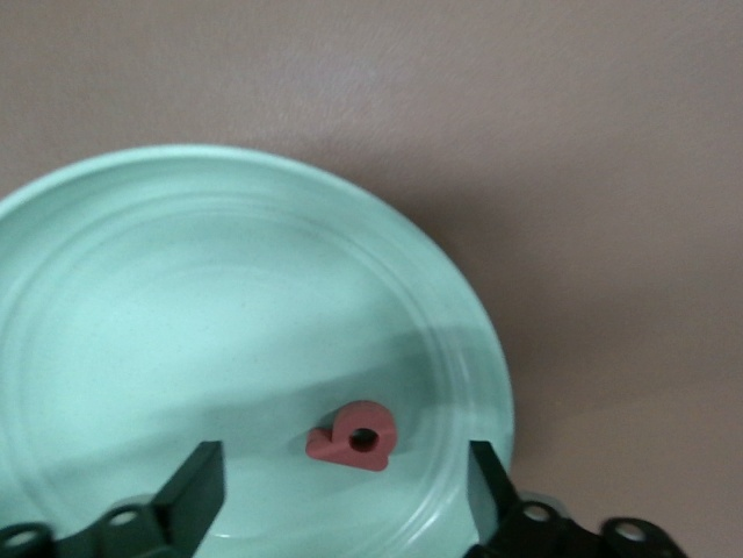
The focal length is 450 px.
Give a pixel on a green plate, and its distance along the optical axis in millimeters. It may not be in the frame, in which case answer "null".
(174,290), 156 mm
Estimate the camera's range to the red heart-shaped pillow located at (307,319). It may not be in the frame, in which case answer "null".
null
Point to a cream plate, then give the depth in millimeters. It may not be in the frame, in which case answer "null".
null
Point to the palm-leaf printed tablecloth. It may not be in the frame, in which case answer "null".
null
